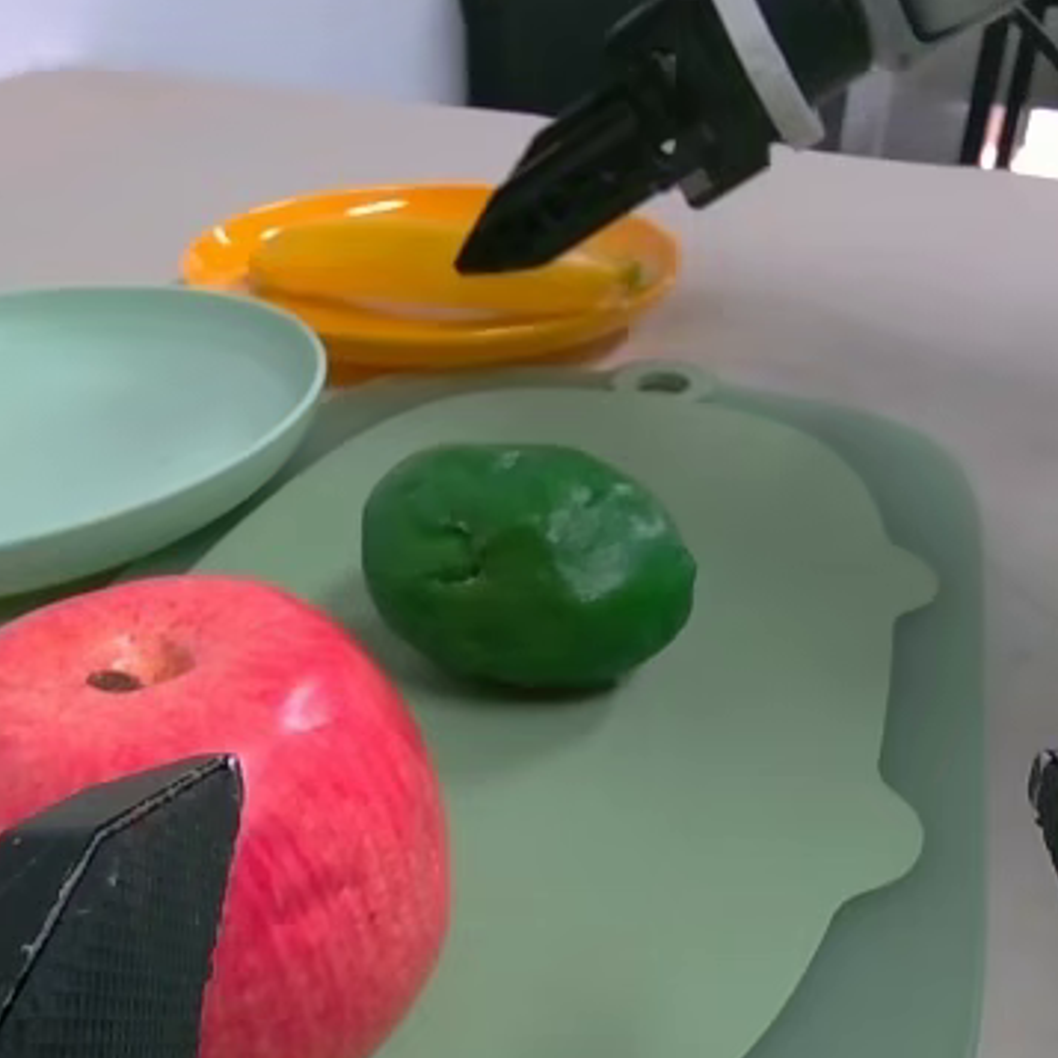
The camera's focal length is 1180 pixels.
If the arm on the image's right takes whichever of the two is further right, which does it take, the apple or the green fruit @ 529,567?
the green fruit

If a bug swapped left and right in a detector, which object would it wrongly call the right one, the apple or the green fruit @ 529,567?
the apple

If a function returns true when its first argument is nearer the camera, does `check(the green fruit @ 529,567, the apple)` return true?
no

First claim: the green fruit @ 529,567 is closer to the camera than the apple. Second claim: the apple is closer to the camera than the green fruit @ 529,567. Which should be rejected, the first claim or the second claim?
the first claim

